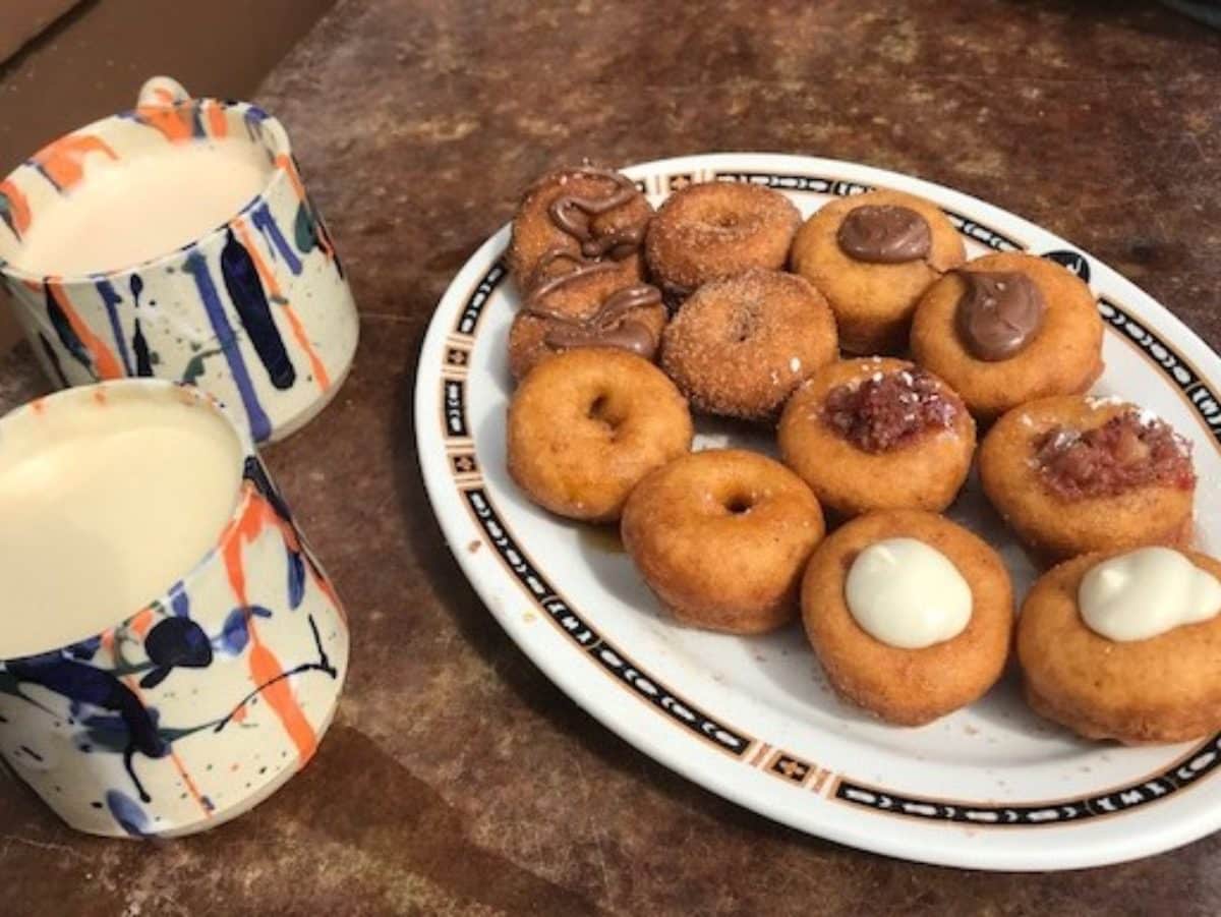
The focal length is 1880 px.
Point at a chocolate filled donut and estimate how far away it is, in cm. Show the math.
Position in the image: (1008, 332)
Edges: (914, 328), (1101, 335)
Size in pixels = √((1101 − 914)² + (335 − 328)²) = 187 px
Physical size ≈ 5.3 cm
Depth = focal length × physical size / size in pixels = 1880 × 5.3 / 187 = 53.3 cm
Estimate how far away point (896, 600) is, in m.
0.47
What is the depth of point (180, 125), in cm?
57.3
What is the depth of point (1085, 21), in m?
0.75
